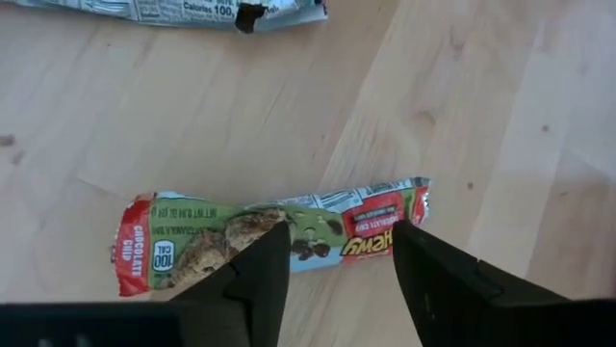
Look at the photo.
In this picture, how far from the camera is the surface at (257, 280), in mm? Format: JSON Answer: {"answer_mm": 66}
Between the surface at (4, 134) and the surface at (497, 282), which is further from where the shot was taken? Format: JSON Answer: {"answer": "surface at (4, 134)"}
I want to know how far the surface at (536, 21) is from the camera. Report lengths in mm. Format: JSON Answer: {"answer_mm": 186}
